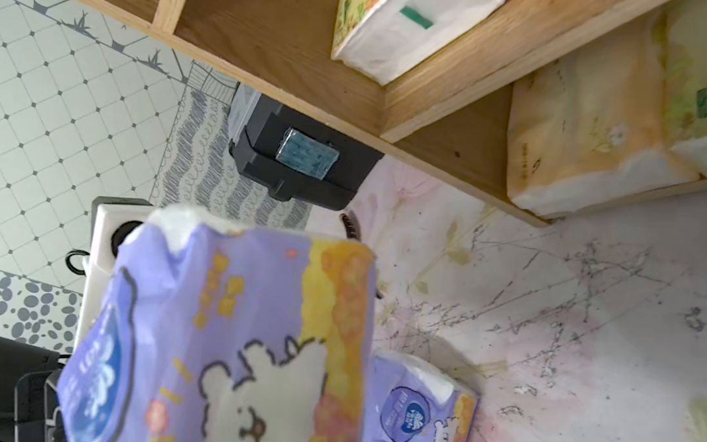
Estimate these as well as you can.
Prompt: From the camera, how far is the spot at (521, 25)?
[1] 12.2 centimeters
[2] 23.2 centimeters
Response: 2

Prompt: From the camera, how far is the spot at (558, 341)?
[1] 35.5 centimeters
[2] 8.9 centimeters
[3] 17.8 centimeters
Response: 1

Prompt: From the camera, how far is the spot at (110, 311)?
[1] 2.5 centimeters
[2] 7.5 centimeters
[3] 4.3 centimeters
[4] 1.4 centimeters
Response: 2

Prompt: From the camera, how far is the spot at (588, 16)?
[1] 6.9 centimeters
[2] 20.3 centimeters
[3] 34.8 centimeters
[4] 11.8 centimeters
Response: 2

